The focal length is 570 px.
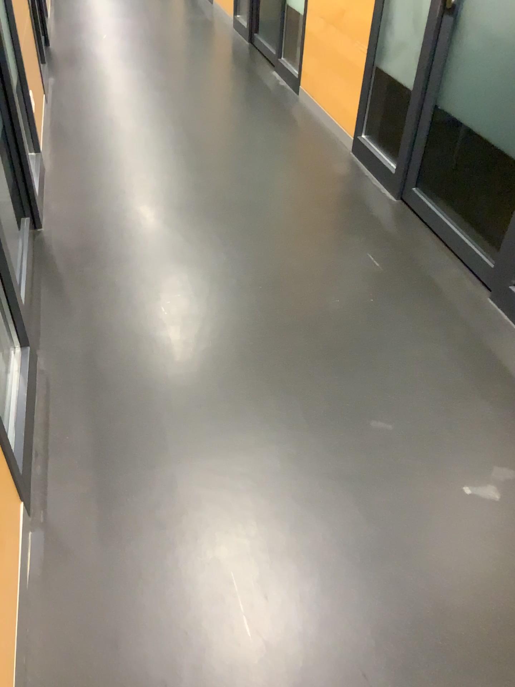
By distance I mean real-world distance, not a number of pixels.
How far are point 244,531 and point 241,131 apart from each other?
287 centimetres

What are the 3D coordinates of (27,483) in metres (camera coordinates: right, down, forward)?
(-0.59, 0.38, 1.48)

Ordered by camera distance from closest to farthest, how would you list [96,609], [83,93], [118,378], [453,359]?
1. [96,609]
2. [118,378]
3. [453,359]
4. [83,93]

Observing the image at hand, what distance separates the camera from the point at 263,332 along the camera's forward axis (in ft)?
7.05

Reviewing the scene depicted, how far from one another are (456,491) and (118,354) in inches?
46.7

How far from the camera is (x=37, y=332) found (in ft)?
6.61

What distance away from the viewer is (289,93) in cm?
434

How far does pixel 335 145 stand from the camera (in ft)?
11.8

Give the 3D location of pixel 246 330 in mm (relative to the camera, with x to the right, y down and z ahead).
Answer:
(-36, -23, 2156)

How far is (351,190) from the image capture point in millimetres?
3117

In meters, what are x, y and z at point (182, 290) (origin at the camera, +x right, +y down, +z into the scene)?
(-0.30, -0.19, 2.33)

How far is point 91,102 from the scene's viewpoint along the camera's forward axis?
161 inches

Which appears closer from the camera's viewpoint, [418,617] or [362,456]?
[418,617]

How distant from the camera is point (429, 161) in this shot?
3.43 metres

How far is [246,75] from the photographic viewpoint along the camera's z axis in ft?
15.4

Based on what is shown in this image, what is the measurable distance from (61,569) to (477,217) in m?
2.47

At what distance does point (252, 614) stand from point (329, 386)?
815mm

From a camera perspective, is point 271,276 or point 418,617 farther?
point 271,276

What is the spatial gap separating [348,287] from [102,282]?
3.36 feet

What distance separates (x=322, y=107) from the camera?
390 centimetres

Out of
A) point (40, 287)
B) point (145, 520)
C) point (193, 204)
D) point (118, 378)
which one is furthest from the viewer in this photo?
point (193, 204)

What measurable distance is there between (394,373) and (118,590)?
45.0 inches

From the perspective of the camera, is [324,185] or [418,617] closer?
[418,617]
